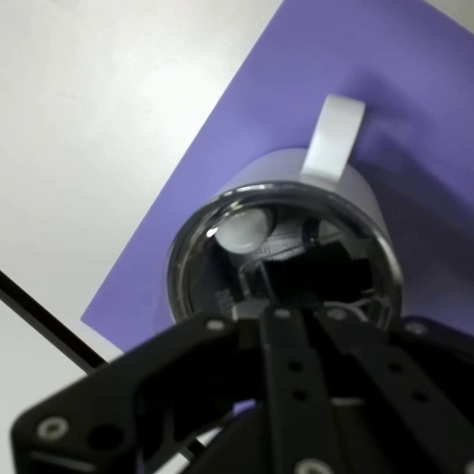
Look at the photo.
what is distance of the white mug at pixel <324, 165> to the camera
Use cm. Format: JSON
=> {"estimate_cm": 17.1}
